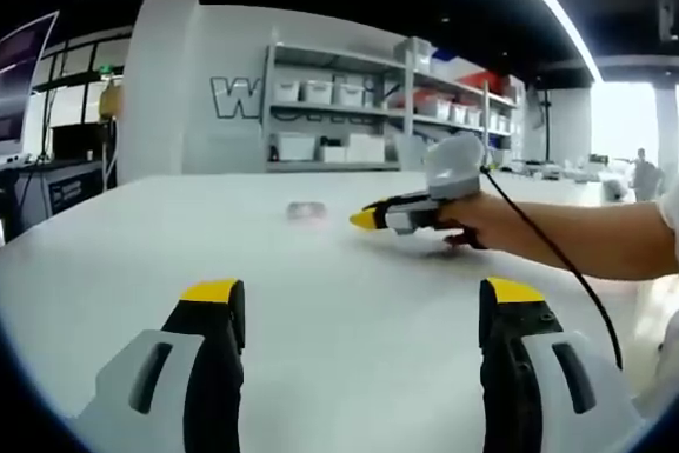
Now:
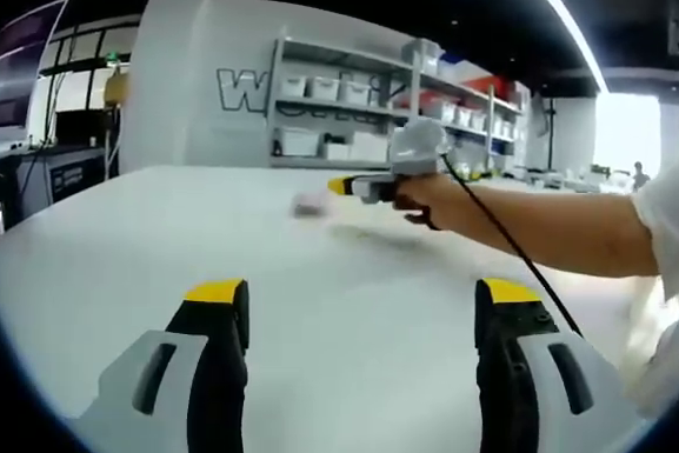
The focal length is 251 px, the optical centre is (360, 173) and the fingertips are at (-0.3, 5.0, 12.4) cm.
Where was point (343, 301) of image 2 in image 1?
[339, 303]
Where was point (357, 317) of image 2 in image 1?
[353, 318]
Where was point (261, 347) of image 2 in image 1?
[256, 350]
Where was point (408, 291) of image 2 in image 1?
[406, 290]
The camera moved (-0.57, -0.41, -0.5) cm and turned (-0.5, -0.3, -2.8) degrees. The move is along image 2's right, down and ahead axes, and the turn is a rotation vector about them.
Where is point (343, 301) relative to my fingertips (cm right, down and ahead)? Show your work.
Same point in image 1: (339, 303)
Lens distortion: small
With the camera's turn undone = (339, 303) rotated by (0.5, 0.3, 2.8) degrees = (334, 299)
Parallax in x = 334 - 343 = -9 px, too small to triangulate
Depth ≈ 20.5 cm
Right of the camera ≈ -1.6 cm
Down from the camera ≈ 11.6 cm
From the fingertips = (right, down, depth) - fingertips = (-1.6, 11.6, 20.5) - (-0.3, 5.0, 12.4) = (-1.3, 6.6, 8.1) cm
Would closing now pinch that exact spot? no
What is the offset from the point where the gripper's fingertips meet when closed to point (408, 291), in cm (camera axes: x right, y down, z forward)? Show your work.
Same point in image 1: (406, 290)
Lens distortion: small
With the camera's turn undone = (406, 290) rotated by (0.5, 0.3, 2.8) degrees = (401, 290)
Parallax in x = 401 - 408 = -7 px, too small to triangulate
Depth ≈ 22.8 cm
Right of the camera ≈ 4.8 cm
Down from the camera ≈ 11.8 cm
From the fingertips = (right, down, depth) - fingertips = (4.8, 11.8, 22.8) - (-0.3, 5.0, 12.4) = (5.1, 6.8, 10.4) cm
Would closing now pinch that exact spot? no
